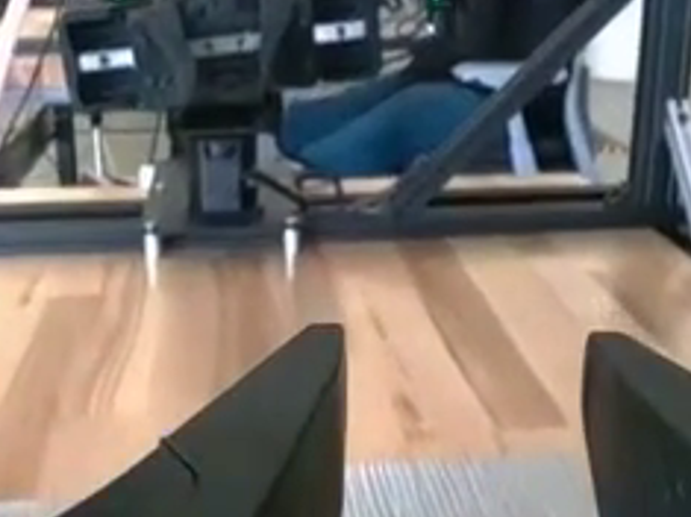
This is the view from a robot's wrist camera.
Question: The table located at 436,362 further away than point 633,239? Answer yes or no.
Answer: no

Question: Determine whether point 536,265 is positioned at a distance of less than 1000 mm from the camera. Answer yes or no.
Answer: yes

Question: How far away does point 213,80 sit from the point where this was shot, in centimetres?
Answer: 56.8 cm

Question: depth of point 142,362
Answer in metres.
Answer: 0.523 m

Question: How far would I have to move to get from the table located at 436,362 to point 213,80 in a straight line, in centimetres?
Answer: 21.3 cm

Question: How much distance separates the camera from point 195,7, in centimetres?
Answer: 55.0 cm

